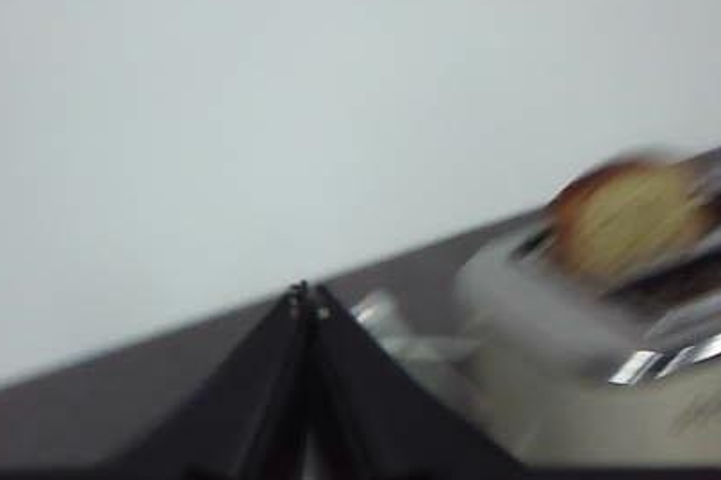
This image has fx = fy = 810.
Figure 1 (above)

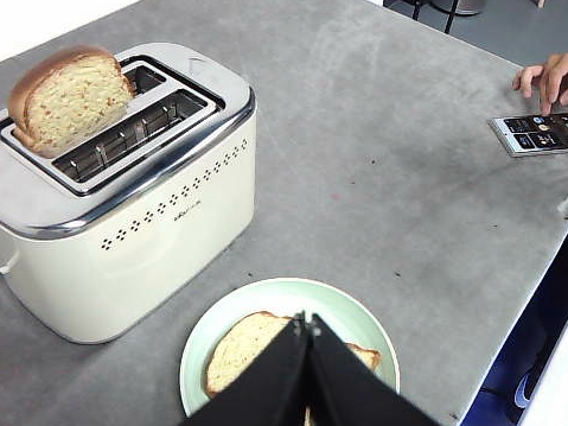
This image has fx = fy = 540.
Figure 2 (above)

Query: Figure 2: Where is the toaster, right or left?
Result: Left.
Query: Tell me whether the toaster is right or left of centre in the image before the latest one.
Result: Right.
